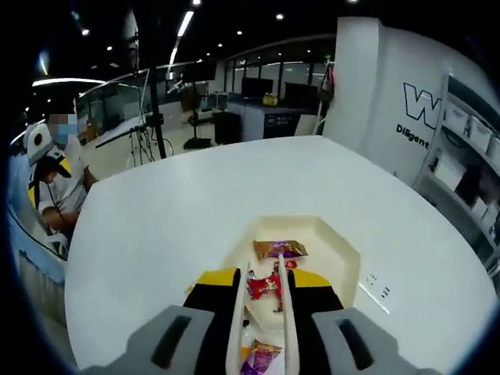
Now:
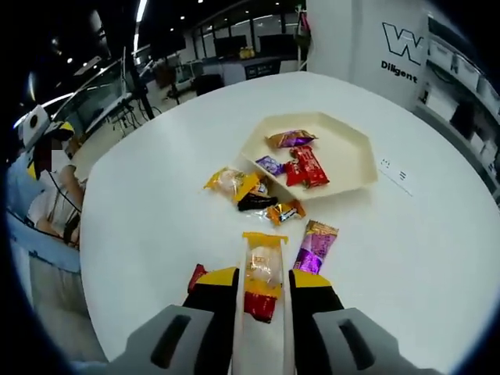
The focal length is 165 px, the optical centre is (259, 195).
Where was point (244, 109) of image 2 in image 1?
[245, 186]
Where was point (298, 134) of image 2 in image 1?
[287, 248]
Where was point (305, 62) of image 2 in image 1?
[323, 119]
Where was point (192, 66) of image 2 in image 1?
[218, 97]
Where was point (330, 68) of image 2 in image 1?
[346, 128]
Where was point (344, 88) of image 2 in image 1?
[355, 165]
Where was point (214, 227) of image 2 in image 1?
hidden
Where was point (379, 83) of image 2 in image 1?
[391, 148]
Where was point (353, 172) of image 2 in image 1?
hidden
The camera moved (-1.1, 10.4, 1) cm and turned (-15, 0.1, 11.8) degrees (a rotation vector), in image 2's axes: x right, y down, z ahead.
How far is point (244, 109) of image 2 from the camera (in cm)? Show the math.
Match in image 1: (245, 186)
Lens distortion: too large to triangulate
Depth ≈ 39.3 cm
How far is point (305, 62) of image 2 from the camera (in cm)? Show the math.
Match in image 1: (323, 119)
Lens distortion: too large to triangulate
Depth ≈ 177.7 cm
